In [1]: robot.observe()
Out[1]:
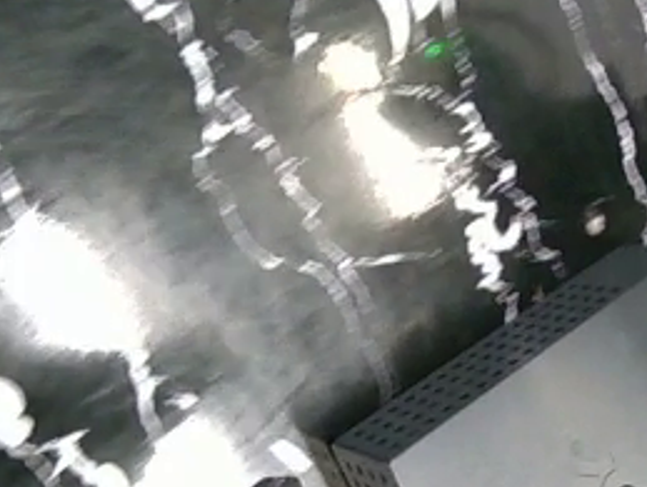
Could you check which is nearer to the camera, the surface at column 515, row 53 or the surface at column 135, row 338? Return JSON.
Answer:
{"value": "surface at column 135, row 338"}
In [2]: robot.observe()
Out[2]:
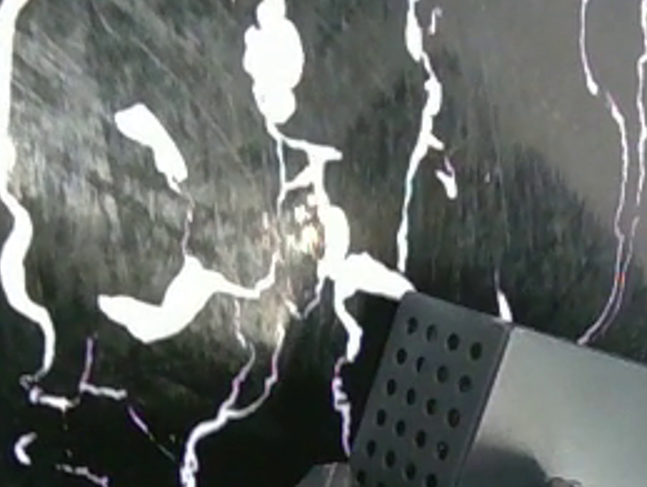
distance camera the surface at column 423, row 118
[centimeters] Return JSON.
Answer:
{"value_cm": 14.9}
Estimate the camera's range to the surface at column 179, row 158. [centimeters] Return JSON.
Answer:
{"value_cm": 12.9}
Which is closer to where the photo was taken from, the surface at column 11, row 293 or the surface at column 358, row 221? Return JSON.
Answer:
{"value": "surface at column 11, row 293"}
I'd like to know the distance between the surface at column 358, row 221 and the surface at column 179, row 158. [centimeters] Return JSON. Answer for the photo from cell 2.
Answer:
{"value_cm": 2.9}
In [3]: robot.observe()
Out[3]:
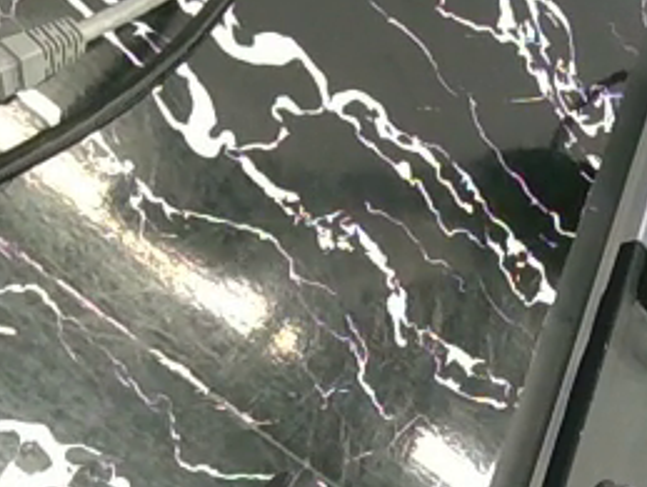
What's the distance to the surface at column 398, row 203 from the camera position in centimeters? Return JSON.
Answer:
{"value_cm": 39.4}
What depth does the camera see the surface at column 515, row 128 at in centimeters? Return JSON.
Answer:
{"value_cm": 45.2}
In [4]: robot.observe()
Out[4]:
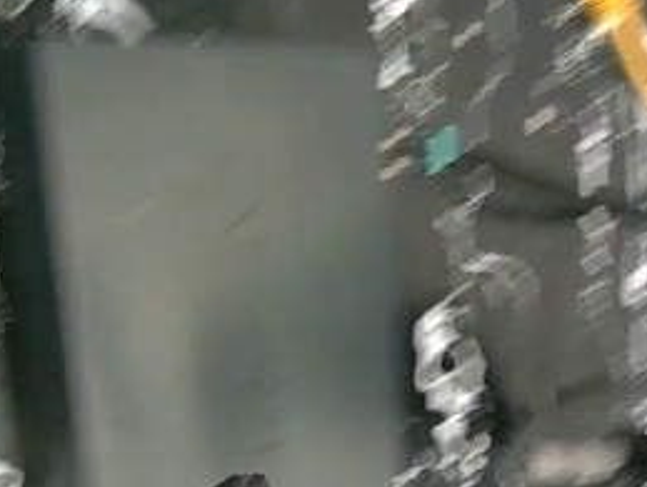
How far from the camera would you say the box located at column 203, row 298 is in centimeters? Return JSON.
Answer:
{"value_cm": 24.0}
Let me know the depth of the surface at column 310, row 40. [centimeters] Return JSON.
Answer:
{"value_cm": 29.1}
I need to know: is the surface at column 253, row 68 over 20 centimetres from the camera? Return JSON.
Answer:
{"value": true}
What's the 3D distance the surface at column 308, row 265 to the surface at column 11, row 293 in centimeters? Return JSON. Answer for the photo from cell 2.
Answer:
{"value_cm": 4.1}
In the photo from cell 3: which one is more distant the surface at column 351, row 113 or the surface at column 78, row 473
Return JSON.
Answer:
{"value": "surface at column 351, row 113"}
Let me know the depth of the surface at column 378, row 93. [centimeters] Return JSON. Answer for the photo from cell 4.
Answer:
{"value_cm": 27.5}
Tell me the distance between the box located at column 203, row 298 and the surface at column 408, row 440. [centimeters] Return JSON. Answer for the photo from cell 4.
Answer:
{"value_cm": 11.7}
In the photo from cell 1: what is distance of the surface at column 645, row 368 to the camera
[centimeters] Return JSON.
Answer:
{"value_cm": 23.0}
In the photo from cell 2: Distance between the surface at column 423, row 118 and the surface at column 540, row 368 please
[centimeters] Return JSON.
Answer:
{"value_cm": 4.1}
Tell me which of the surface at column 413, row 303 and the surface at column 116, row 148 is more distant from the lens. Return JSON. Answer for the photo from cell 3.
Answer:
{"value": "surface at column 413, row 303"}
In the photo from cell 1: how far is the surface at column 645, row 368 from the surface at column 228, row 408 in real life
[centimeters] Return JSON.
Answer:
{"value_cm": 10.1}
